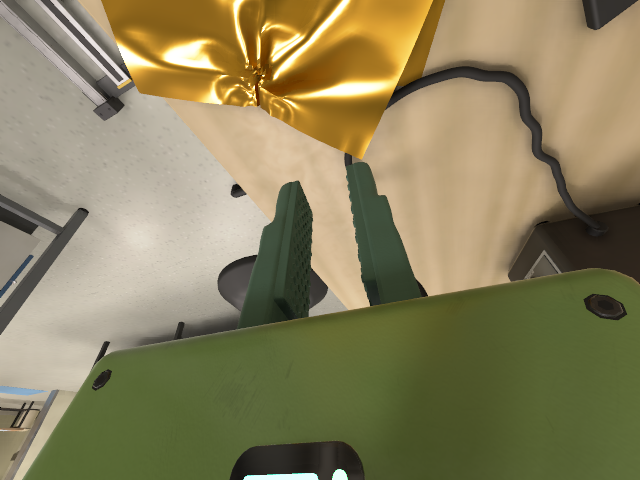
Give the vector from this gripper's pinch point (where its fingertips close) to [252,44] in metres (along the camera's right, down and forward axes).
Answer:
(-0.053, -0.107, 0.044)

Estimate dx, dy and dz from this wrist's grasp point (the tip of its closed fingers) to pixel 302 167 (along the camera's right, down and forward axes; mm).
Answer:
(-24, -46, 141)

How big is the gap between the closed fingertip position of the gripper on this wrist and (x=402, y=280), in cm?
9.0

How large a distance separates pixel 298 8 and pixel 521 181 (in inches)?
12.21

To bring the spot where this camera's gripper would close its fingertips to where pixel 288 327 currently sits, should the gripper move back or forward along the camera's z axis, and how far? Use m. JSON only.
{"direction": "back", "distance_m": 0.090}

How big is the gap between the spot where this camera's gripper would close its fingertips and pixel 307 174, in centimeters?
15.5

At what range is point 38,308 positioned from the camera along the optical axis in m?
2.054

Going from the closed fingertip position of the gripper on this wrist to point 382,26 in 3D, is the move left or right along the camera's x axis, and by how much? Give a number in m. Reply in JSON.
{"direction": "right", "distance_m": 0.038}

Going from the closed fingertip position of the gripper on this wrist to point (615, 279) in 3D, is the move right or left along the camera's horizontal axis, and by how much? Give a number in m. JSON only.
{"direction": "right", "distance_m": 0.041}

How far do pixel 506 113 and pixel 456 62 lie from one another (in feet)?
0.263

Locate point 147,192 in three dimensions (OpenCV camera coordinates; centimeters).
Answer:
(-81.9, -22.6, 121.5)

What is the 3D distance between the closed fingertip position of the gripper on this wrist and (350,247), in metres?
0.268

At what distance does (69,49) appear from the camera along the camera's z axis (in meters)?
0.781

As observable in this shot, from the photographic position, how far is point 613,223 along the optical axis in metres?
0.335

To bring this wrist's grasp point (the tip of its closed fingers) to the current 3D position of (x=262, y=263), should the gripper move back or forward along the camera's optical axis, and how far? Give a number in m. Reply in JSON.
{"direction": "back", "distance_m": 0.054}

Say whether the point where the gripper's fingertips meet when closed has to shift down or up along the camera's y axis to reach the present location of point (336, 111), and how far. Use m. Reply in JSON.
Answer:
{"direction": "up", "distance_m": 0.065}

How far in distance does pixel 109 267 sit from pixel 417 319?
2.145m

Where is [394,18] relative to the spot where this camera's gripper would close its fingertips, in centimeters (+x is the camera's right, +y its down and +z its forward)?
(4.4, -11.0, 2.5)

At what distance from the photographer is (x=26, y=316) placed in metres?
2.153

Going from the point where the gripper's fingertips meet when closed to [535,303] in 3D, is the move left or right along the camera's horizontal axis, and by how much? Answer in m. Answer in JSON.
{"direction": "right", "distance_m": 0.030}
